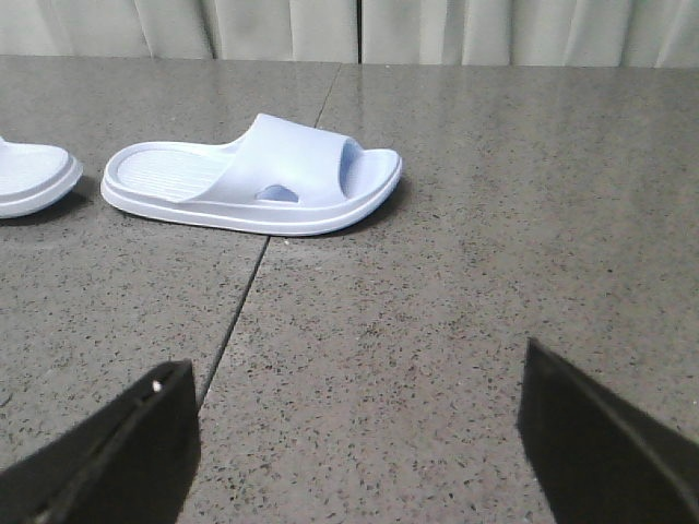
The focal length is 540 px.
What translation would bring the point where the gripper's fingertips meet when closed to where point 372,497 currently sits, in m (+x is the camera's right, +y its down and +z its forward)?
(0.009, 0.078, 0.124)

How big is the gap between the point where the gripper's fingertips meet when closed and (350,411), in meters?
0.168

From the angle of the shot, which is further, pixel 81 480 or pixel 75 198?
pixel 75 198

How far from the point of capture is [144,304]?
34.5cm

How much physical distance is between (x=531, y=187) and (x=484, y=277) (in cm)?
13.1

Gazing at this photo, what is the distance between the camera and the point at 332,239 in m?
0.396

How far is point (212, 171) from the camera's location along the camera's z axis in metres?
0.426

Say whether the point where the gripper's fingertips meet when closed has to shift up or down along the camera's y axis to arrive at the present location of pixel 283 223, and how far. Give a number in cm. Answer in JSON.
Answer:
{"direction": "up", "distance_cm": 5.1}

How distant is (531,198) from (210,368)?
11.16 inches

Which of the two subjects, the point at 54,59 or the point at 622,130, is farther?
the point at 54,59

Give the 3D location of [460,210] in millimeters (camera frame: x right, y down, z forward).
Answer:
(90, -31, 423)

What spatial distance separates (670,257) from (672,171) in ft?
0.425

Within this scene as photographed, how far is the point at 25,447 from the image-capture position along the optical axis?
0.870 ft

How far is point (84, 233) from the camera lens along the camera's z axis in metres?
0.411

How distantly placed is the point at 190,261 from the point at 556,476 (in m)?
0.319

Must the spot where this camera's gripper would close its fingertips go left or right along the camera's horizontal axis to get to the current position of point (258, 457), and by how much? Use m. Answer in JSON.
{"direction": "left", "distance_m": 0.045}

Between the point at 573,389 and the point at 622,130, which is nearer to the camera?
the point at 573,389

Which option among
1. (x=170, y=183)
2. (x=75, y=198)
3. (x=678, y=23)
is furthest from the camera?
(x=678, y=23)

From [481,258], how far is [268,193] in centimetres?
15.9

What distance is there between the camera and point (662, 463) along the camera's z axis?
2.82 inches

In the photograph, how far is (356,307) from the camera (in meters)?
0.337

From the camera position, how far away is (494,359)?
300 mm

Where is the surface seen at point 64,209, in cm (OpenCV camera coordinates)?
(-22.7, -3.3, 43.8)

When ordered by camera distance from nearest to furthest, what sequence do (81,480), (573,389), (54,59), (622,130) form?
(81,480) → (573,389) → (622,130) → (54,59)

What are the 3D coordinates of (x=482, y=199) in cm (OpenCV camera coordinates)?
(11.0, -4.1, 43.6)

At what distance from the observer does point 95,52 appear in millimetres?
759

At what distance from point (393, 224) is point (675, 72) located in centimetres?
47.5
